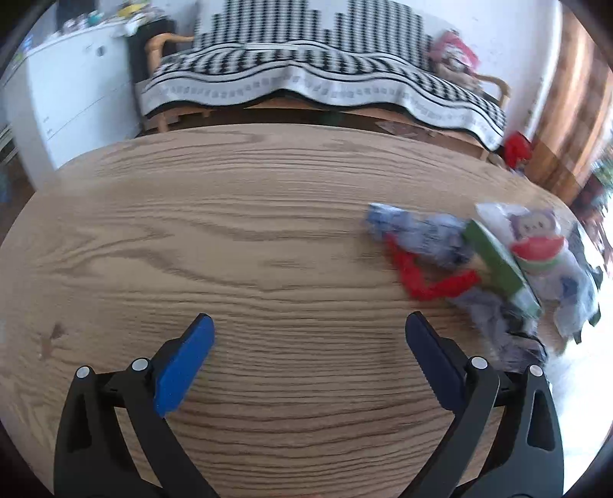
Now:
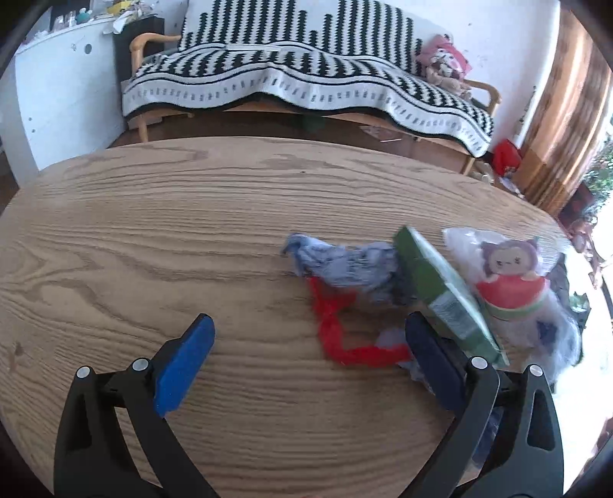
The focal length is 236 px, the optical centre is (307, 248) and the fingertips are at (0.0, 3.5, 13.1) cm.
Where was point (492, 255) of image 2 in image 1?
[519, 222]
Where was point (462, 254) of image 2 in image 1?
[495, 223]
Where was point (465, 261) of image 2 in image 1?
[498, 228]
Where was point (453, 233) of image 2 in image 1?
[484, 207]
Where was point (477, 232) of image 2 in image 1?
[505, 206]
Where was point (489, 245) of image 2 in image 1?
[515, 217]
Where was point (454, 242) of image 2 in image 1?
[488, 215]
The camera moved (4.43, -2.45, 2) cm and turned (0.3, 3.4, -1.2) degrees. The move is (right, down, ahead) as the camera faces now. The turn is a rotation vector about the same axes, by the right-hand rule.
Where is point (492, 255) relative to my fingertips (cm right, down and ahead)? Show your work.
Match in image 1: (519, 222)
Lens distortion: too large to triangulate
Depth by eye ≈ 14.2 cm
Right of the camera ≈ 14.4 cm
Down from the camera ≈ 0.5 cm
From the fingertips = (right, down, depth) - fingertips = (14.4, 0.5, 14.2) - (0.0, 3.5, 13.1) = (14.4, -3.0, 1.1) cm
Would closing now pinch that exact spot? no
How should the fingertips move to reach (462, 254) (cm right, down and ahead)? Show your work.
Match in image 1: (495, 223)
Lens distortion: too large to triangulate
Depth by eye ≈ 16.9 cm
Right of the camera ≈ 13.1 cm
Down from the camera ≈ 0.5 cm
From the fingertips = (right, down, depth) - fingertips = (13.1, 0.5, 16.9) - (0.0, 3.5, 13.1) = (13.1, -3.0, 3.8) cm
Would closing now pinch that exact spot? no
